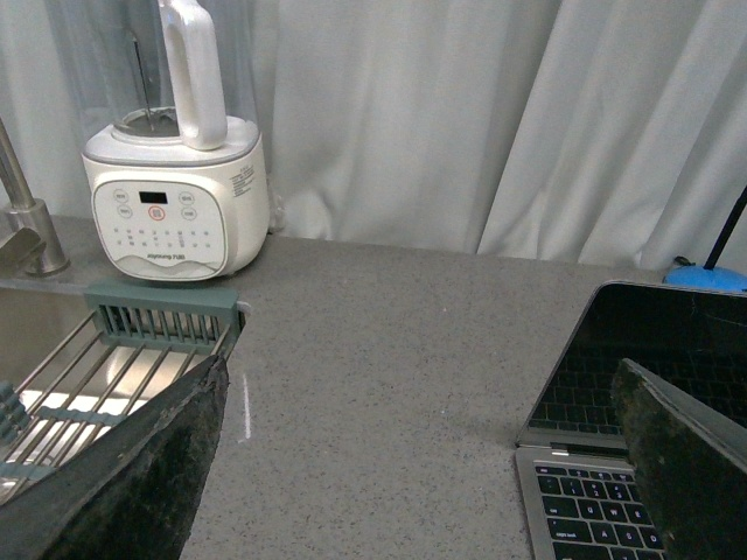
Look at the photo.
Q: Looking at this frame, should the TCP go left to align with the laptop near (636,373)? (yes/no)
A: no
